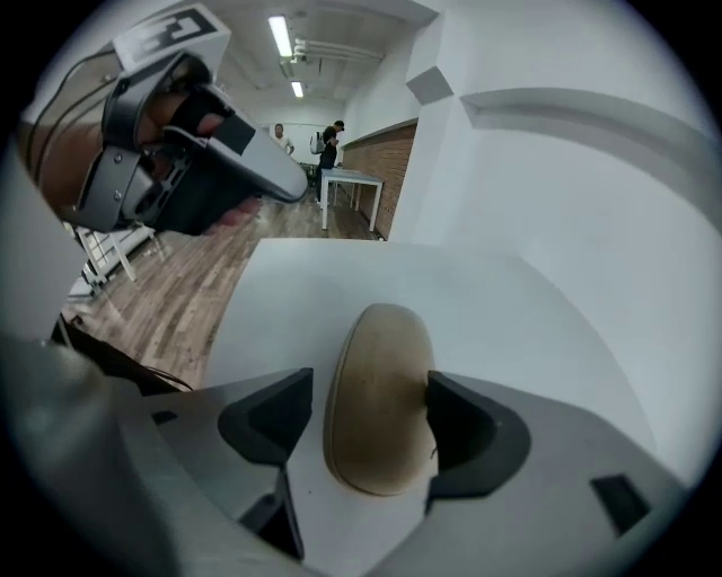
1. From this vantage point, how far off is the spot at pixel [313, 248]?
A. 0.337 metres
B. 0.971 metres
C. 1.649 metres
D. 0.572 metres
A. 0.337 metres
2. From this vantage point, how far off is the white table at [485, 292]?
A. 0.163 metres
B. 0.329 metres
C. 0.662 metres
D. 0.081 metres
B. 0.329 metres
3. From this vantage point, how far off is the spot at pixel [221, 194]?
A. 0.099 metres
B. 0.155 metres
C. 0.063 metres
A. 0.099 metres
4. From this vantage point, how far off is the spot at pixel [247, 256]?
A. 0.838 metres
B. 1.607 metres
B. 1.607 metres
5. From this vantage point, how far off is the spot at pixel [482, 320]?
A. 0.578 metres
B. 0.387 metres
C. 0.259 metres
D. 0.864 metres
C. 0.259 metres
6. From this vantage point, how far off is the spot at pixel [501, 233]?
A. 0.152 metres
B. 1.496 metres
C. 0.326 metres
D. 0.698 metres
D. 0.698 metres
